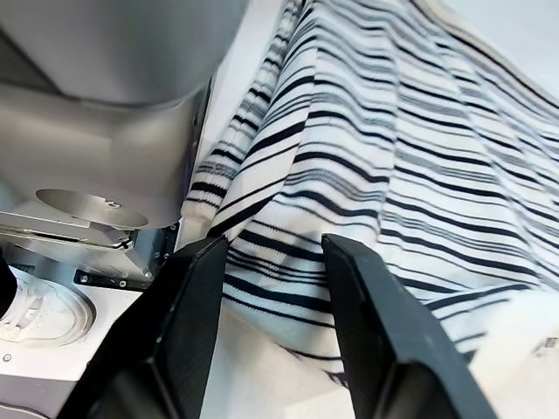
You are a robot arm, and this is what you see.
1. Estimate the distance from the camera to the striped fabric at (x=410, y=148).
15.3 centimeters
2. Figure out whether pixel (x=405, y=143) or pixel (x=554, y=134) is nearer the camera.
pixel (x=405, y=143)
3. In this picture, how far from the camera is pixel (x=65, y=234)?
20.2 centimeters
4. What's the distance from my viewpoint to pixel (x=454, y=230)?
14.1 centimeters
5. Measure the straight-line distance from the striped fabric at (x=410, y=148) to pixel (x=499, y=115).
10.8 centimeters
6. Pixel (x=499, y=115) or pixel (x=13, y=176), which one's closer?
pixel (x=13, y=176)
